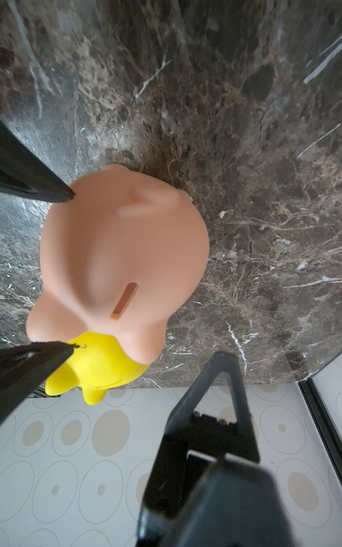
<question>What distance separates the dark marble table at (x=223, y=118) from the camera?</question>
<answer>about 12.7 centimeters</answer>
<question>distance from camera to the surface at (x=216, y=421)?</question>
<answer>about 15.2 centimeters</answer>
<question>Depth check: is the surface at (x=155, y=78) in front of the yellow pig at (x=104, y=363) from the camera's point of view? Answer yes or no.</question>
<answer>yes</answer>
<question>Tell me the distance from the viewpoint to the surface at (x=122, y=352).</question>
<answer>about 18.9 centimeters</answer>
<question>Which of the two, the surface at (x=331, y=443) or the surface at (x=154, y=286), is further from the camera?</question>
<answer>the surface at (x=331, y=443)</answer>
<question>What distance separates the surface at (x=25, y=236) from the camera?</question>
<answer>about 19.1 centimeters</answer>
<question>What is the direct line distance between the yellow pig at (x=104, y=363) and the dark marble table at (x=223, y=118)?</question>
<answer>about 22.2 centimeters</answer>
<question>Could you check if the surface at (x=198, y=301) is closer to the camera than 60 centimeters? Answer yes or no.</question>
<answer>yes</answer>
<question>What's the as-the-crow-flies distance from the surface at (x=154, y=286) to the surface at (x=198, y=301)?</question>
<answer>about 17.4 centimeters</answer>
